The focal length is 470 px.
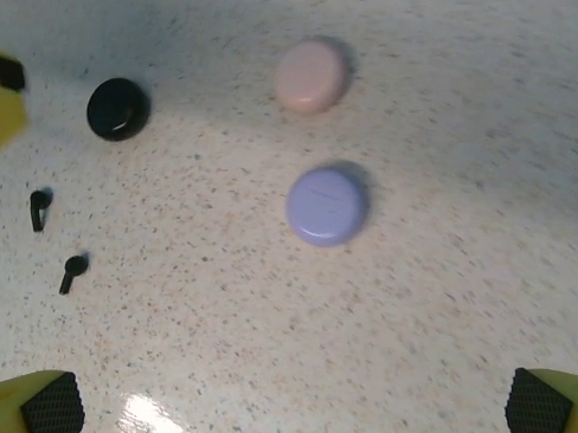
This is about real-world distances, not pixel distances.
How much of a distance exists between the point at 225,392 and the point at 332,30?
0.832 ft

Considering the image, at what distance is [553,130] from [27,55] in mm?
418

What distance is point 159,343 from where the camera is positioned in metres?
0.315

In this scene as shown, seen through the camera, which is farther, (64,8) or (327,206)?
(64,8)

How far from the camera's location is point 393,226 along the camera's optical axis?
0.932 feet

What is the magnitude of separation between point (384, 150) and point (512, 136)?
0.245 feet

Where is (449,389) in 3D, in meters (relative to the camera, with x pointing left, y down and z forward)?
(-0.090, 0.097, 0.258)

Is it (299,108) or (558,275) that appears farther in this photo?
(299,108)

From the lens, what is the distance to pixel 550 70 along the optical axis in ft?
0.901

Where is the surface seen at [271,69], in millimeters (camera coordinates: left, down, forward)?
(12, -105, 330)

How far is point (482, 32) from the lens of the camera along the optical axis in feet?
0.954

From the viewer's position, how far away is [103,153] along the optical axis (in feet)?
1.181

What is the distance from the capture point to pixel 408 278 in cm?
27.6

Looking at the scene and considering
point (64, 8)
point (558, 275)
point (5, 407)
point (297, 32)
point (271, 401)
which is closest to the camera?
point (5, 407)

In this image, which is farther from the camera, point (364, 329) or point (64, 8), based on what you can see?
point (64, 8)

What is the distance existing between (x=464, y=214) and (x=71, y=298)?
0.282 m

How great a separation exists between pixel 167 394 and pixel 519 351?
218mm

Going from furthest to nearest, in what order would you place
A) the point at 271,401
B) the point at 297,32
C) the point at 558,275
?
the point at 297,32, the point at 271,401, the point at 558,275

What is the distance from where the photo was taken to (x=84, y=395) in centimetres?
32.3

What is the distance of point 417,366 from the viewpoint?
265 mm

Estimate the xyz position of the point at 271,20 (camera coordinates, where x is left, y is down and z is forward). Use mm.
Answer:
(13, -143, 338)

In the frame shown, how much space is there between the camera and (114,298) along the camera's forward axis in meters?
0.332

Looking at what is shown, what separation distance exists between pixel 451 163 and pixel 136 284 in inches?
8.93
